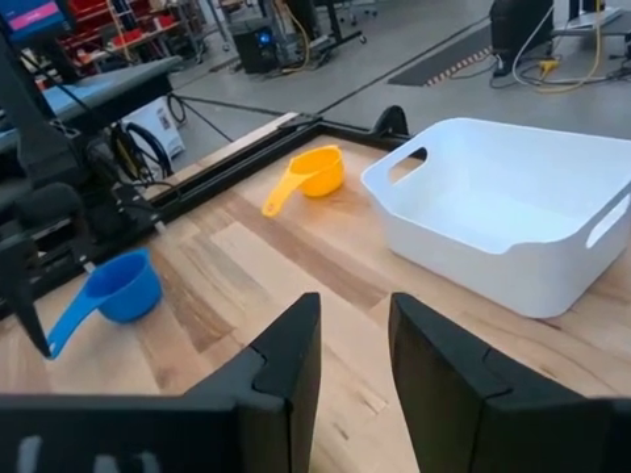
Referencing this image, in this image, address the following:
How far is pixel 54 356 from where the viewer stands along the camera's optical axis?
406mm

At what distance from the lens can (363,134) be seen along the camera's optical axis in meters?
0.65

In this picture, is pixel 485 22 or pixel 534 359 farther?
pixel 485 22

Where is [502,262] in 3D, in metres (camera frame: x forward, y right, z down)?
(0.298, 0.132, 0.018)

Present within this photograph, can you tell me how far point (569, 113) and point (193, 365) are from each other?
9.678ft

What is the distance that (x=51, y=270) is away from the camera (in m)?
0.58

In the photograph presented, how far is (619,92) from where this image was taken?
2668mm

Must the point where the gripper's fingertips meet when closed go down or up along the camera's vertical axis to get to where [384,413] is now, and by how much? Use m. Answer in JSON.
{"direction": "down", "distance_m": 0.102}

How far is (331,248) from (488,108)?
2.97 metres

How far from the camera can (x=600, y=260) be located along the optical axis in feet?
1.02

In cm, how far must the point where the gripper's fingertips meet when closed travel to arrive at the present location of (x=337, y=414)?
22.0

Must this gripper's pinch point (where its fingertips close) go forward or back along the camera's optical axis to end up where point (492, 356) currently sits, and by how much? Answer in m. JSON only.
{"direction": "back", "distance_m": 0.039}

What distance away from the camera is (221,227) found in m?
0.58

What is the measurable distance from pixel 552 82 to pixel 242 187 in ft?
10.39

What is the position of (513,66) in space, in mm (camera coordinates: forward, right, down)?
(3328, 1553, -1335)

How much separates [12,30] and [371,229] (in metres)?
0.85

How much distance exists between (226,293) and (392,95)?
3.67m

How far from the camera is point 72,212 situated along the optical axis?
32.5 centimetres

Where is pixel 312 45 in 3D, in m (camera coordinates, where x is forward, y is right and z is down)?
(5.422, -0.040, -2.428)

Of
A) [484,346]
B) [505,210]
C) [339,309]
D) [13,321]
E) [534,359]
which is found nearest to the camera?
[484,346]

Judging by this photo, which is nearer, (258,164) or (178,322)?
(178,322)

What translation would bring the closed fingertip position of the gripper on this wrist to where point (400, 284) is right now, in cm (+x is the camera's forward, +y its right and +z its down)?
(28.1, 6.7, 2.4)

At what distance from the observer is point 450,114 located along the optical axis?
3.13 metres

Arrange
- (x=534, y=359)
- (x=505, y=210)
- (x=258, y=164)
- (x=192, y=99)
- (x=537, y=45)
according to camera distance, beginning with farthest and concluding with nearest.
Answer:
(x=192, y=99) → (x=537, y=45) → (x=258, y=164) → (x=505, y=210) → (x=534, y=359)

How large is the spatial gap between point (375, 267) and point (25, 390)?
373 millimetres

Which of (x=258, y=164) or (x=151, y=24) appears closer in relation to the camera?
(x=258, y=164)

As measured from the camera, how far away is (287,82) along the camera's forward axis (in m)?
5.05
